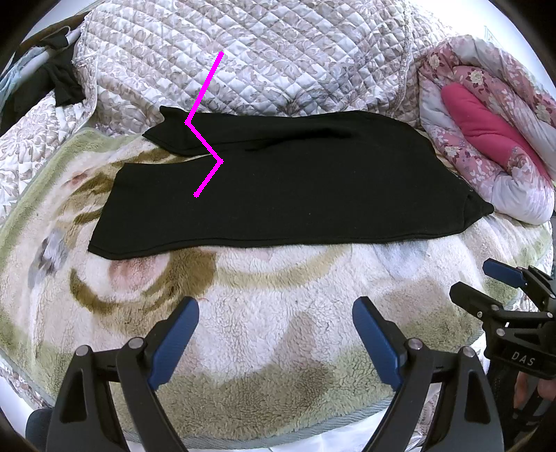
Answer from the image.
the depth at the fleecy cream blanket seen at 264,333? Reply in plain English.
I'd say 142 millimeters.
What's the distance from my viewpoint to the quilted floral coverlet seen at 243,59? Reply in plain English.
332 millimeters.
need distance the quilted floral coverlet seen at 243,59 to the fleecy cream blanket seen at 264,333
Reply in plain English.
About 491 millimeters.
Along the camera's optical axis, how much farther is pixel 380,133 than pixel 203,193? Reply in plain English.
Around 110 millimeters, I think.
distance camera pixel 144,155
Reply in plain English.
It's roughly 269 millimeters from the lens.
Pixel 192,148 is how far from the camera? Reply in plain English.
About 301 millimeters.
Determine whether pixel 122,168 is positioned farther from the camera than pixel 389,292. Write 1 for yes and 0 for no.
1
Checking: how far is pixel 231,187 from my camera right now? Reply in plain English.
It's roughly 237 millimeters from the lens.
